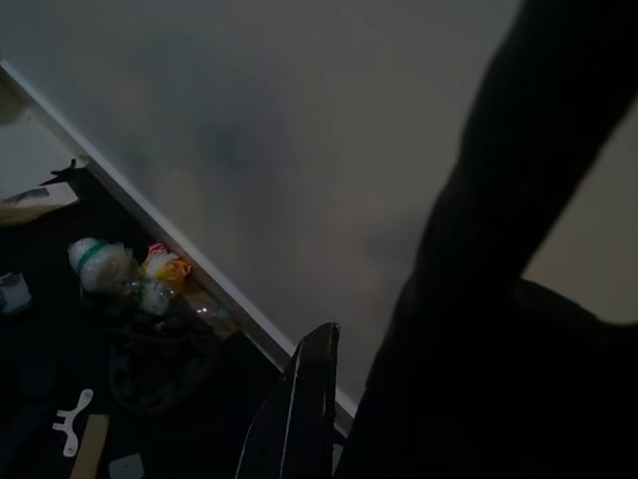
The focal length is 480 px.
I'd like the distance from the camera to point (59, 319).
Around 0.753 m.
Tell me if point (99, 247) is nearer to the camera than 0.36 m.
No.
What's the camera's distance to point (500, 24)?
Around 0.239 m.
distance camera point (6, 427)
Around 0.651 m.
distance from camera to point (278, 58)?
Around 0.367 m.
